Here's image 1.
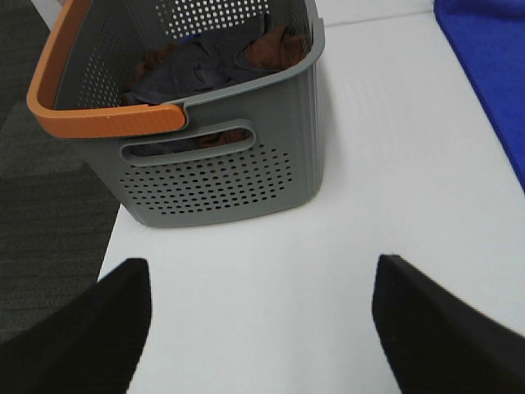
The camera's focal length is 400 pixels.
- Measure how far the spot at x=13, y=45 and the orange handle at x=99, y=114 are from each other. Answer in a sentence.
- My estimate is 2508 millimeters.
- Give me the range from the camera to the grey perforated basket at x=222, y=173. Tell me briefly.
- 395 millimeters.
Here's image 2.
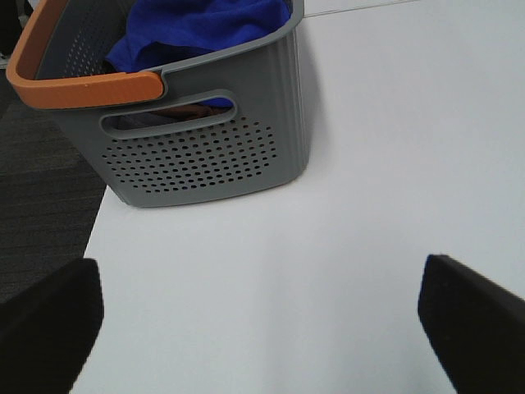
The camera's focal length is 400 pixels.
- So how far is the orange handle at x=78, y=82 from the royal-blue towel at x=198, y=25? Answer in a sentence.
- It comes to 296 millimeters.
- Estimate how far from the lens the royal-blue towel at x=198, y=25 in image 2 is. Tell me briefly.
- 571 millimeters, roughly.
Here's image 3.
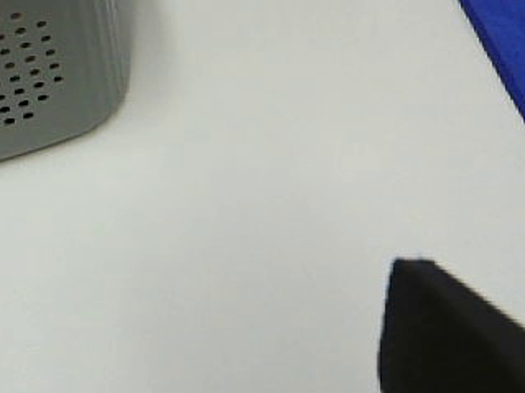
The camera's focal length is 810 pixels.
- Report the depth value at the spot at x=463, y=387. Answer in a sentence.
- It's roughly 102 millimeters from the lens.
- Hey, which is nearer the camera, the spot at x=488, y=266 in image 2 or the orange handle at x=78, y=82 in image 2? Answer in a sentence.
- The nearer one is the orange handle at x=78, y=82 in image 2.
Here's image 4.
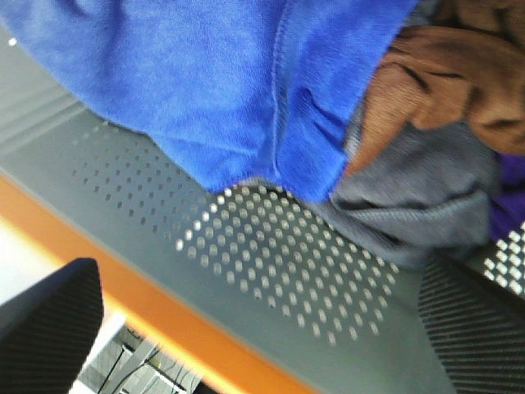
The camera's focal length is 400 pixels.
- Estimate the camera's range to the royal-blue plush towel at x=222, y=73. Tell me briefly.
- Depth: 264 millimeters.
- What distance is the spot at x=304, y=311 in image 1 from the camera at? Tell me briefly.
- 392 millimeters, roughly.
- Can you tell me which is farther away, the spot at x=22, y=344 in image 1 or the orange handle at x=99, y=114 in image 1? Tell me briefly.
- Looks like the orange handle at x=99, y=114 in image 1.
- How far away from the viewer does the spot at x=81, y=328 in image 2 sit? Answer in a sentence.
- The spot at x=81, y=328 in image 2 sits about 107 millimeters away.
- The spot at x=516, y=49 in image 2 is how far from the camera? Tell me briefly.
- Roughly 548 millimeters.
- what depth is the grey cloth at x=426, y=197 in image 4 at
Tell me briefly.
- 241 millimeters, roughly.
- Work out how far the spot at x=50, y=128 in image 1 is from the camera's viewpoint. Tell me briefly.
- Looks like 335 millimeters.
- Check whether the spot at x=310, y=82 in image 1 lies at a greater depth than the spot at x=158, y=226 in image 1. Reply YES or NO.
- NO
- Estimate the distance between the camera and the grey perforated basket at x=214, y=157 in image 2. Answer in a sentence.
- The depth is 404 millimeters.
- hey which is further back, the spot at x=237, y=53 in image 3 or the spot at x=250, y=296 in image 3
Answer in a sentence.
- The spot at x=237, y=53 in image 3 is further.
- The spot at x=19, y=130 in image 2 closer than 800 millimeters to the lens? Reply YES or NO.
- NO
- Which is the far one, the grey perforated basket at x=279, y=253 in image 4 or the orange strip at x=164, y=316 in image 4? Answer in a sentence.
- The grey perforated basket is more distant.
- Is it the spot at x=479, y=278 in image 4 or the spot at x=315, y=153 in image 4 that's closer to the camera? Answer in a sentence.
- The closer one is the spot at x=479, y=278 in image 4.
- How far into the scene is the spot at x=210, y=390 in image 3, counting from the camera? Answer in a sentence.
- That's 376 millimeters.
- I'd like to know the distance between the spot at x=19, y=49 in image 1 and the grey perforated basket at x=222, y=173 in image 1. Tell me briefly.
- Close to 2429 millimeters.
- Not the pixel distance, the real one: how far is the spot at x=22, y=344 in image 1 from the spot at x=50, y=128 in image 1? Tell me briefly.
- Roughly 300 millimeters.
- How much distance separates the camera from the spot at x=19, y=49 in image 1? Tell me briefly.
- Approximately 2301 millimeters.
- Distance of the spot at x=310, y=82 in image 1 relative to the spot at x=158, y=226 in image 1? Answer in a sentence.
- The distance is about 247 millimeters.
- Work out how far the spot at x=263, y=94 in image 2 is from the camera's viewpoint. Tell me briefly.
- 353 millimeters, roughly.
